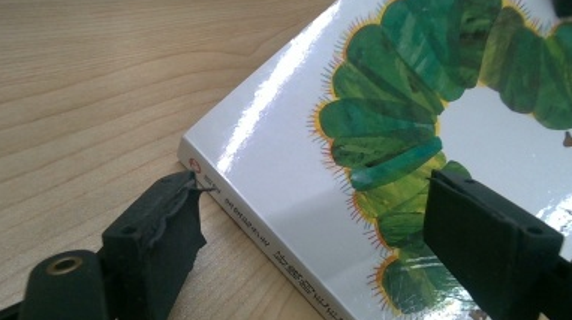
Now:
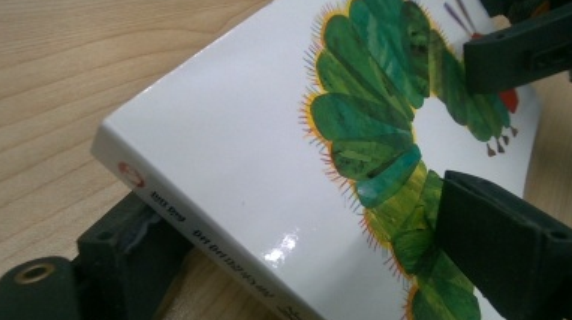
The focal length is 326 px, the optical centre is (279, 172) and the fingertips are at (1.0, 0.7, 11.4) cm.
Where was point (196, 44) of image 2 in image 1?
[233, 65]
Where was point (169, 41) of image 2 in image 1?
[210, 61]
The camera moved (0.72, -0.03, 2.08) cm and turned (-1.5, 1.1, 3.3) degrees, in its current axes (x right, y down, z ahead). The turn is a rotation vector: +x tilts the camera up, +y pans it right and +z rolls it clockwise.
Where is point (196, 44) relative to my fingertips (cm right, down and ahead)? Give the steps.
Match in image 1: (233, 65)
Lens distortion: small
Corrected for the turn = (233, 65) rotated by (1.5, -1.1, -3.3) degrees = (220, 58)
Parallax in x = 220 - 196 = 24 px
Pixels from centre = 220 - 279 = -59 px
Depth = (focal length × move right - pixels from centre × move ahead) / parallax = (326 × 0.72 - (-59) × 2.08) / 24 = (234.72 - (-122.72)) / 24 = 357.44 / 24 = 14.9 cm
Right of the camera = (x - centre x) × depth / focal length = (196 - 279) × 14.9 / 326 = -3.8 cm
Down from the camera = (y - centre y) × depth / focal length = (44 - 172) × 14.9 / 326 = -5.9 cm
From the fingertips = (right, down, depth) - fingertips = (-3.8, -5.9, 14.9) - (1.0, 0.7, 11.4) = (-4.8, -6.6, 3.5) cm
Is that point where the fingertips would close? no
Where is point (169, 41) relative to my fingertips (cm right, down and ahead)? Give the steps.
Match in image 1: (210, 61)
Lens distortion: small
Corrected for the turn = (210, 61) rotated by (1.5, -1.1, -3.3) degrees = (196, 55)
Parallax in x = 196 - 169 = 27 px
Pixels from centre = 196 - 279 = -83 px
Depth = (focal length × move right - pixels from centre × move ahead) / parallax = (326 × 0.72 - (-83) × 2.08) / 27 = (234.72 - (-172.64)) / 27 = 407.36 / 27 = 15.1 cm
Right of the camera = (x - centre x) × depth / focal length = (169 - 279) × 15.1 / 326 = -5.1 cm
Down from the camera = (y - centre y) × depth / focal length = (41 - 172) × 15.1 / 326 = -6.1 cm
From the fingertips = (right, down, depth) - fingertips = (-5.1, -6.1, 15.1) - (1.0, 0.7, 11.4) = (-6.1, -6.8, 3.7) cm
Is that point where the fingertips would close? no
